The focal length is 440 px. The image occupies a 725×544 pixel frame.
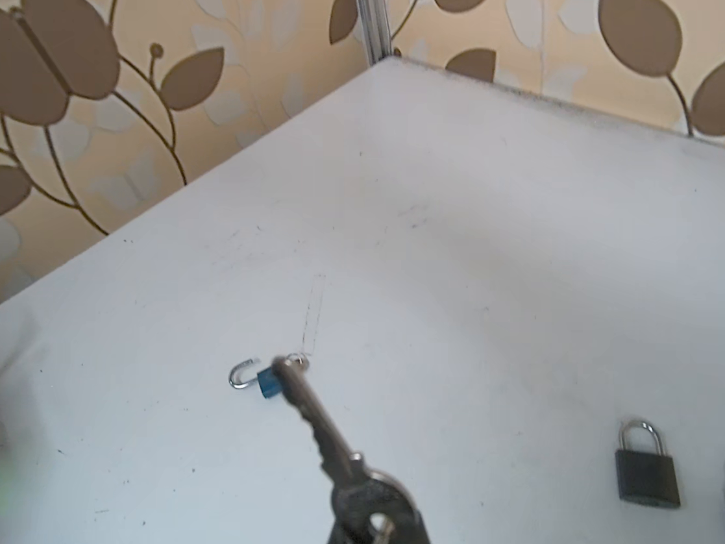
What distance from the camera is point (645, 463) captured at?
0.264m

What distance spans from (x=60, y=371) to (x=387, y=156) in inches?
16.58

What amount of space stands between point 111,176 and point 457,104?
490 millimetres

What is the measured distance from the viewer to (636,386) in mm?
307

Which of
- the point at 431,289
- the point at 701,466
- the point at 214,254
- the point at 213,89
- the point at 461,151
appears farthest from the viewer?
the point at 213,89

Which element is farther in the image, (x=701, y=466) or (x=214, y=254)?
(x=214, y=254)

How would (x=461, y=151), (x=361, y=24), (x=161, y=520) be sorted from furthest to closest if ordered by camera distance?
(x=361, y=24) > (x=461, y=151) > (x=161, y=520)

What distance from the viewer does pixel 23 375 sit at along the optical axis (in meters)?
0.444

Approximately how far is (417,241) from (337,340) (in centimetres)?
13.4

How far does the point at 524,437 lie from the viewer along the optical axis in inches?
11.85

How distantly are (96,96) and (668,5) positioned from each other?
2.187 feet

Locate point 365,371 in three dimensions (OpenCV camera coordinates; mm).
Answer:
(4, 79, 363)

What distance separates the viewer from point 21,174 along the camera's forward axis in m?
0.555

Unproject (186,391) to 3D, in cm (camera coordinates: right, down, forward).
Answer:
(-15.4, 10.0, 38.9)

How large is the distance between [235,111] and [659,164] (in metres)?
0.581

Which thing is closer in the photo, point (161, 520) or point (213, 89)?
point (161, 520)

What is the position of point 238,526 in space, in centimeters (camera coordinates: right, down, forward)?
(-8.6, 16.7, 30.4)

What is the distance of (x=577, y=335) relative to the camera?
344 millimetres

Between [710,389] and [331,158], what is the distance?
463mm

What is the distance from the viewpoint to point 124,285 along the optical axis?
0.502 m

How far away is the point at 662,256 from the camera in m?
0.376

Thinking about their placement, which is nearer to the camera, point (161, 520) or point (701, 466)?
point (701, 466)

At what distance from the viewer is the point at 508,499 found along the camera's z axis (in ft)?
0.912
